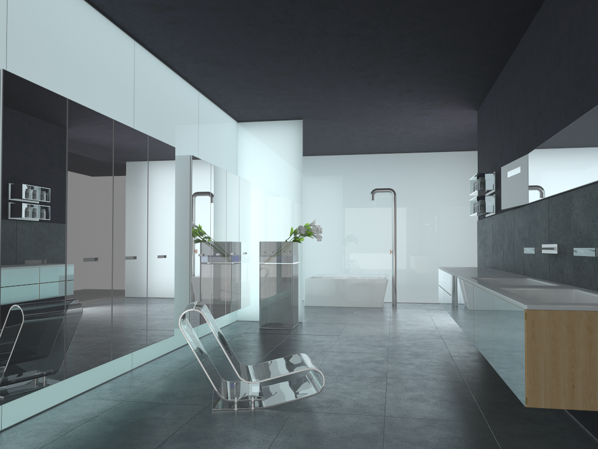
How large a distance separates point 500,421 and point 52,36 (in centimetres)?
499

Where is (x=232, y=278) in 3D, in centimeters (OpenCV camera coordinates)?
(-106, 68, 824)

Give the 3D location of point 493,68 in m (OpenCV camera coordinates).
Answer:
(2.60, -2.24, 6.93)

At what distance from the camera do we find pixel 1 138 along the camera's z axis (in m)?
3.41

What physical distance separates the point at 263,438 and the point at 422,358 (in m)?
3.27

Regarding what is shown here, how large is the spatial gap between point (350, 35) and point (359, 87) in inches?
77.2

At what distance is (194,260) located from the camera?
21.9ft

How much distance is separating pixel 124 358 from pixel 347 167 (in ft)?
28.9

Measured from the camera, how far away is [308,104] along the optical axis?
871 centimetres

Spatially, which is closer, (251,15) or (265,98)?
(251,15)

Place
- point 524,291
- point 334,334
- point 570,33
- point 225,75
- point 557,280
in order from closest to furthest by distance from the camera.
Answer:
1. point 524,291
2. point 570,33
3. point 557,280
4. point 225,75
5. point 334,334

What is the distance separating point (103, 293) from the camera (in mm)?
4596

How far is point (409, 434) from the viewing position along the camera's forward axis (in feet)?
12.7

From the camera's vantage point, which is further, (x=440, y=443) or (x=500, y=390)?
(x=500, y=390)

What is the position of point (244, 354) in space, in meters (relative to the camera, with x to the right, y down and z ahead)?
(-0.70, 1.55, 6.75)

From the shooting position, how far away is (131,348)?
16.7 feet

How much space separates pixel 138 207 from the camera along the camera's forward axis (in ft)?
17.2

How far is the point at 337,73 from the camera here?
7124mm

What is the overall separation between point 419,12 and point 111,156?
3369 millimetres

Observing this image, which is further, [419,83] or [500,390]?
[419,83]

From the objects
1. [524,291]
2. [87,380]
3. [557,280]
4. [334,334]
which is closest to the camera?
[524,291]

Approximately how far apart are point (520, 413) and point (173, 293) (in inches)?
151

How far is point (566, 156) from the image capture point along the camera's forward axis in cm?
429
